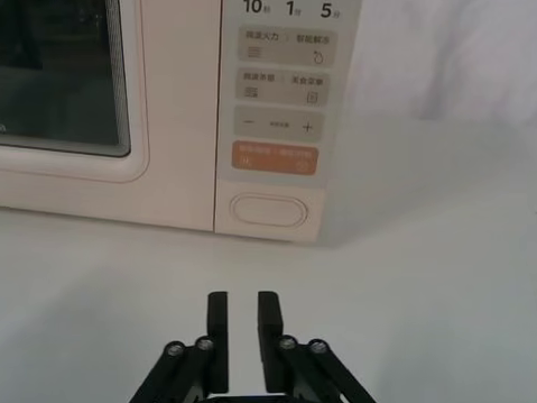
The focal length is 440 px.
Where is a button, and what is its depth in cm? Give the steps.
Location: (258, 209)
Edge pixels: (231, 207), (308, 214)
Size in the image = sqrt((308 - 231)^2 + (214 - 207)^2) = 77 px
Physical size ≈ 5.7 cm
Distance from the camera = focal length * physical size / size in the image = 440 * 5.7 / 77 = 32.6 cm
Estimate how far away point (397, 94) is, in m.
0.632
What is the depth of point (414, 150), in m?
0.497
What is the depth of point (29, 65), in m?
0.300
